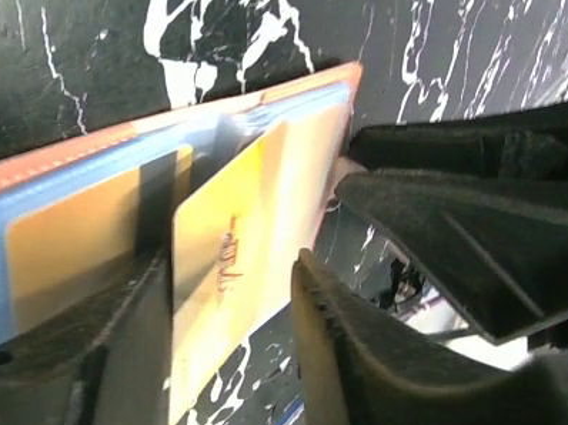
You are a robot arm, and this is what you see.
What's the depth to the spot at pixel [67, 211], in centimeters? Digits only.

11.7

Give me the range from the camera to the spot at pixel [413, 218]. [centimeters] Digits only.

20.4

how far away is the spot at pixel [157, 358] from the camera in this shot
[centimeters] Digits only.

12.2

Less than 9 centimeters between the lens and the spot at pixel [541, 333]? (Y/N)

N

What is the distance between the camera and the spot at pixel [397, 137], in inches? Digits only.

8.2

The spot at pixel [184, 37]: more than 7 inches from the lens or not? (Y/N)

N

